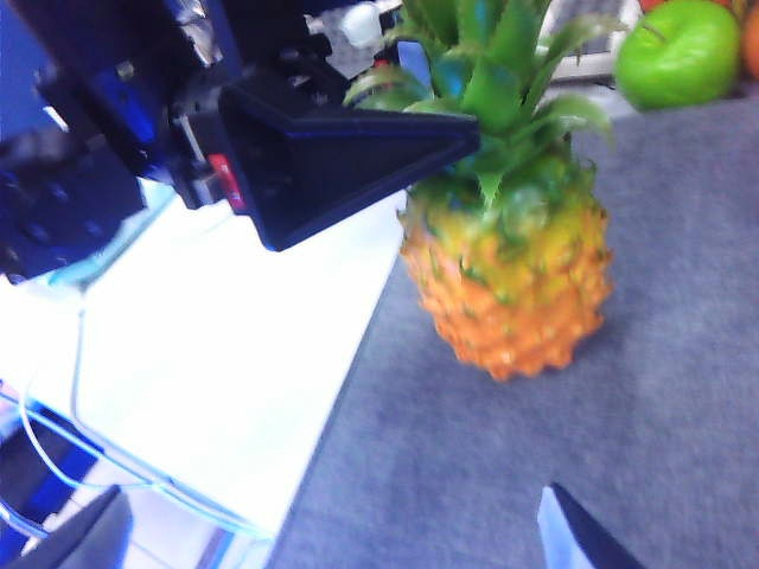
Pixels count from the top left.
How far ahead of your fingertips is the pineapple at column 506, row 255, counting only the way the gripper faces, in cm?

12.4 cm

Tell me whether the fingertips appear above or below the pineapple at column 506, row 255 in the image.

below

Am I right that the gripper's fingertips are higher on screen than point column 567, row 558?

yes

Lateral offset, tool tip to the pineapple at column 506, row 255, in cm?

right 5.3 cm

